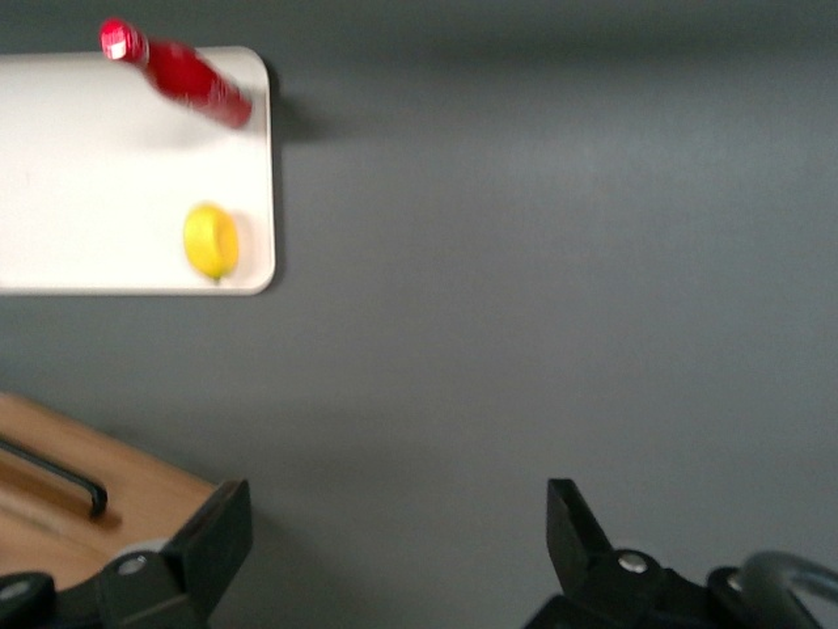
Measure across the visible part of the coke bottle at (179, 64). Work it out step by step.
True span ≈ 4.9 cm
Endpoints: (161, 93), (190, 48)
Apparent span = sqrt((190 - 161)^2 + (93 - 48)^2) = 54 px
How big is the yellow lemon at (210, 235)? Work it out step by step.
True span ≈ 7.8 cm
Endpoints: (210, 203), (210, 277)
Apparent span = 277 - 203 = 74 px
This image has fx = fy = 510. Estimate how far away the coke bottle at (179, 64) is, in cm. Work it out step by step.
Distance from the camera = focal length * true span / apparent span = 510 * 4.9 / 54 = 46.3 cm
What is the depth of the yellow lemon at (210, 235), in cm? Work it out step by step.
Distance from the camera = focal length * true span / apparent span = 510 * 7.8 / 74 = 53.8 cm
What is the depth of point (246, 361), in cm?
59.4
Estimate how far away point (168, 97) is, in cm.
44.8
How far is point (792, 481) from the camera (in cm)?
56.0
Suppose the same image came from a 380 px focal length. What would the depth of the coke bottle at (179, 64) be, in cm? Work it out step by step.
Distance from the camera = focal length * true span / apparent span = 380 * 4.9 / 54 = 34.5 cm
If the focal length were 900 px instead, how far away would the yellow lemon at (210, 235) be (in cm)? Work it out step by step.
Distance from the camera = focal length * true span / apparent span = 900 * 7.8 / 74 = 94.9 cm
